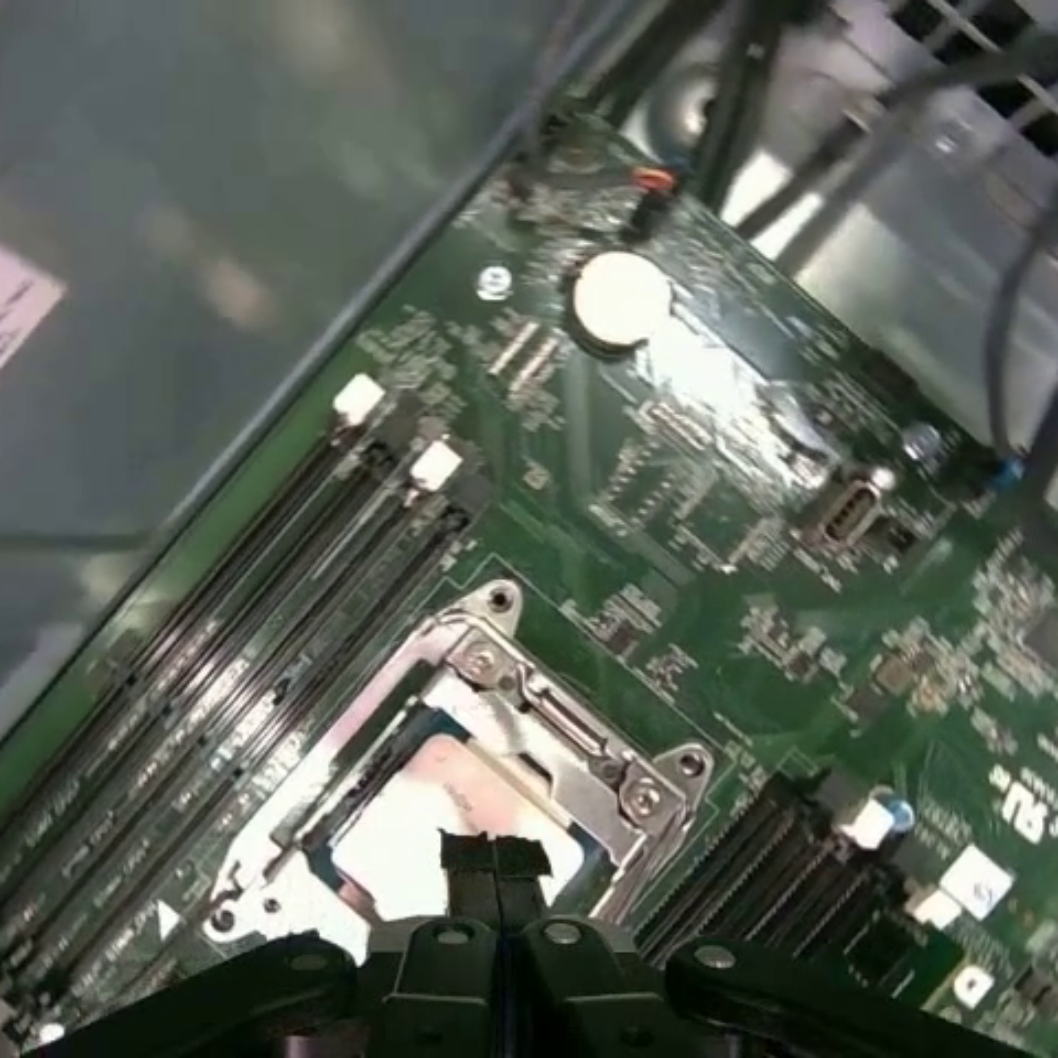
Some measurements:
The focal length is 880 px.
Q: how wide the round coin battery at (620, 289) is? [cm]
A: 2
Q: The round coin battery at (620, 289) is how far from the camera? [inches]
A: 7
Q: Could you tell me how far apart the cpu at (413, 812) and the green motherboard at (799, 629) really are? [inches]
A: 4
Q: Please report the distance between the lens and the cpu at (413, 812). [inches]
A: 7
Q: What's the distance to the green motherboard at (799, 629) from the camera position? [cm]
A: 19
